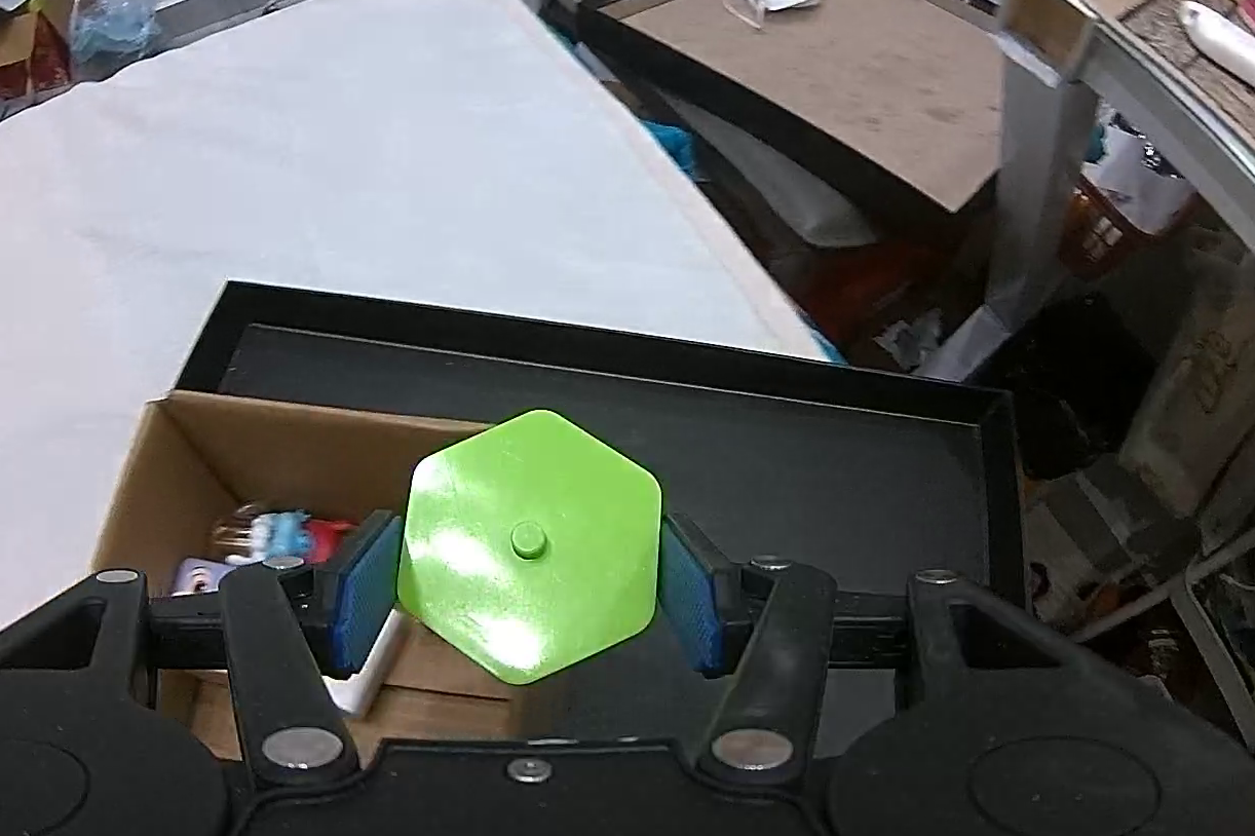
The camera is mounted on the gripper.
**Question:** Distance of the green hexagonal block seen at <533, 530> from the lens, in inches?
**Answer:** about 5.2 inches

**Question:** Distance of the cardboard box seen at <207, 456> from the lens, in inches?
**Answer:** about 11.9 inches

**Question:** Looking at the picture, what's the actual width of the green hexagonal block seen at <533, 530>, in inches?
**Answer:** about 2.0 inches

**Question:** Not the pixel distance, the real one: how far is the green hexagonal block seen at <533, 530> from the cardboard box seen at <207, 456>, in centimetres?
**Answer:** about 21.9 centimetres

